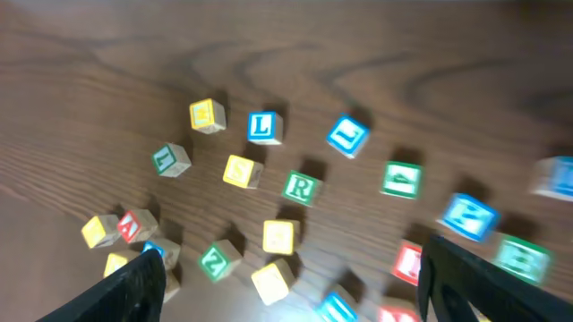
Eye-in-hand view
To list the green-edged cube at (x=403, y=175) after the yellow-faced cube at (x=279, y=229) when naming things across the image from one edge to the other, which edge, left or right, do you begin at?
Answer: left
If the arm slides the yellow-faced cube at (x=279, y=229) to the left in the image, does that move it away from or toward the green-edged cube at (x=403, y=175)?
Answer: away from
